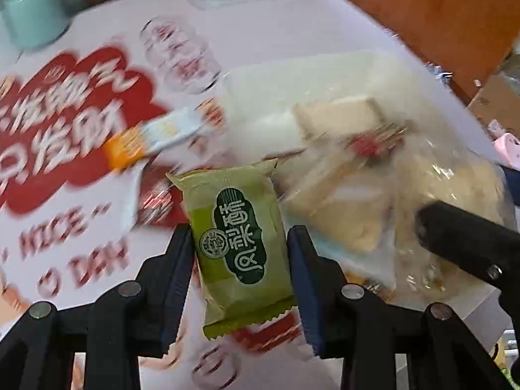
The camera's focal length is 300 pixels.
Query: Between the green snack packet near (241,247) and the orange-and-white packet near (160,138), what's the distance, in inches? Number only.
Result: 10.1
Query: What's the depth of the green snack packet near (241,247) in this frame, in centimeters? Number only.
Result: 11.0
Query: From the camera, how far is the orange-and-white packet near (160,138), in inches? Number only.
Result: 13.6
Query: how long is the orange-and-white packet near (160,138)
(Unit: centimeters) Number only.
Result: 12.4
